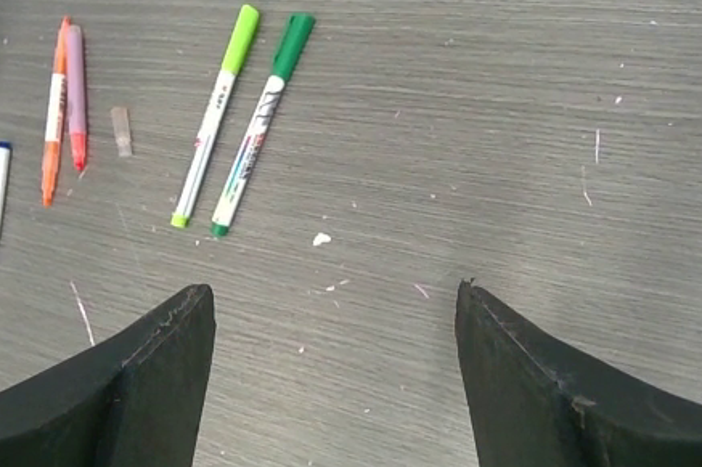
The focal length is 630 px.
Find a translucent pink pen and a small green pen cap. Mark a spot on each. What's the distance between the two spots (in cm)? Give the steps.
Translucent pink pen: at (74, 42), depth ≈ 43.9 cm
Small green pen cap: at (299, 26), depth ≈ 37.0 cm
Offset across the image ≈ 16.2 cm
Depth offset = 43.9 − 37.0 = 6.9 cm
Straight-line distance = √(offset across the image² + depth offset²) = √(16.2² + 6.9²) = 17.6 cm
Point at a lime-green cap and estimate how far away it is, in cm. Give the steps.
Location: (244, 28)
Opposite edges: (230, 71), (253, 6)
Apparent span = √((253 − 230)² + (71 − 6)²) = 69 px
Real span ≈ 4.2 cm
Depth = focal length × real span ÷ apparent span = 630 × 4.2 ÷ 69 = 38.3 cm
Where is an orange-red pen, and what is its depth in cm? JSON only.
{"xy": [55, 106], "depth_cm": 43.7}
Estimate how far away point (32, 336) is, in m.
0.427
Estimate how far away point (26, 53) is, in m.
0.464
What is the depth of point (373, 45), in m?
0.362
